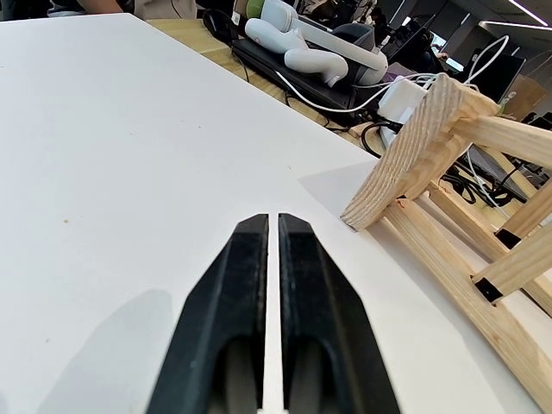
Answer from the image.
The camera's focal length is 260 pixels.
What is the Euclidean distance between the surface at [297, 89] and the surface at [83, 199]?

Approx. 16.5 inches.

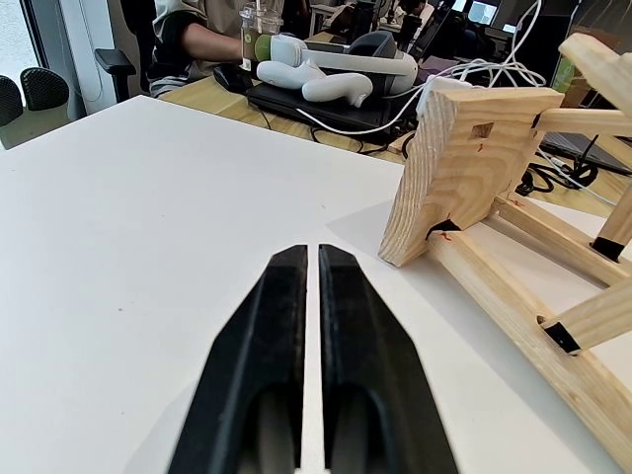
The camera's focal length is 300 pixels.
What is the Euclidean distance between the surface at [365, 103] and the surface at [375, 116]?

Approx. 2.6 inches.

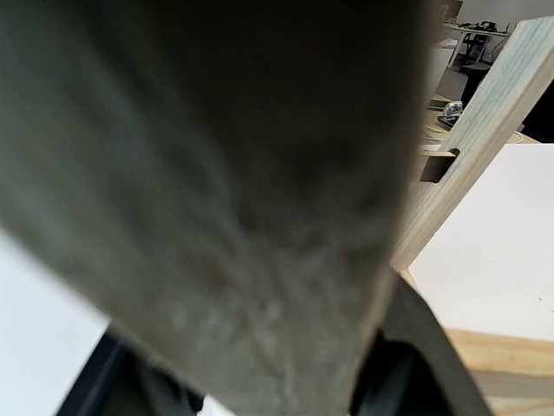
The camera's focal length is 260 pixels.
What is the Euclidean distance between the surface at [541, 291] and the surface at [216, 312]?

Approx. 15.6 inches.

